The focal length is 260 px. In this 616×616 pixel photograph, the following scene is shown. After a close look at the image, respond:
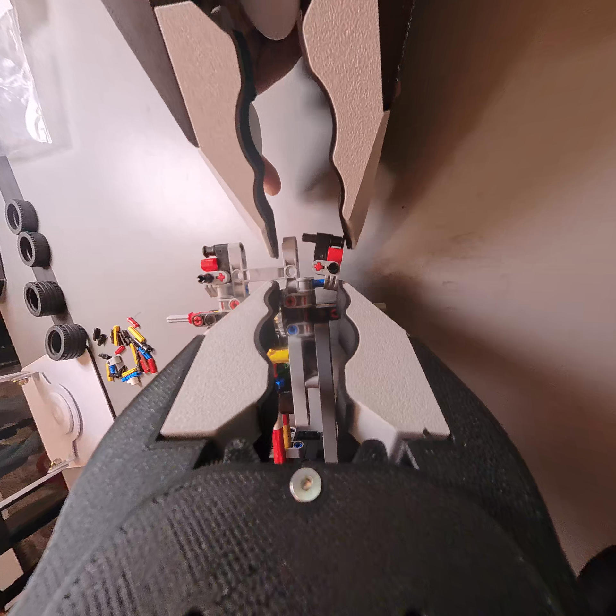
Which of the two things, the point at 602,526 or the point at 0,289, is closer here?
the point at 602,526

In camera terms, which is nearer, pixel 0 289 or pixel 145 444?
pixel 145 444

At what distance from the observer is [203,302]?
234 mm

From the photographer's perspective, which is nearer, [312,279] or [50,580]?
[50,580]

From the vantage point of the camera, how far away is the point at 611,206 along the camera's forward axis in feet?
0.39

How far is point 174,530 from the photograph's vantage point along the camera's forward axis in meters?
0.04

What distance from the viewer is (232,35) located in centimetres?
8.9

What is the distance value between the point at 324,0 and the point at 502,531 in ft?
0.48

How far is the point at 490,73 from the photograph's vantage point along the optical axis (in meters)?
0.13

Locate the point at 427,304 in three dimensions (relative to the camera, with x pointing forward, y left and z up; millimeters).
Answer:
(159, -73, 2)

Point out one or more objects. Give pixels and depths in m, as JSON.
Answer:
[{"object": "long grey Lego chassis", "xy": [311, 370], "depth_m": 0.151}]

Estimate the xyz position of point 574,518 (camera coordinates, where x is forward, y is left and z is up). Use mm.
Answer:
(144, -149, -118)

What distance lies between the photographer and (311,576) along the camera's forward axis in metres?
0.04

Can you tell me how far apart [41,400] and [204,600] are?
0.52 m

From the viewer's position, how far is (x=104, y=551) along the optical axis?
0.04m

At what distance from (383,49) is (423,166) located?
7.1 cm

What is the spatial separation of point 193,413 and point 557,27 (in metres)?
0.22

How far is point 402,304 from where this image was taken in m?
0.16
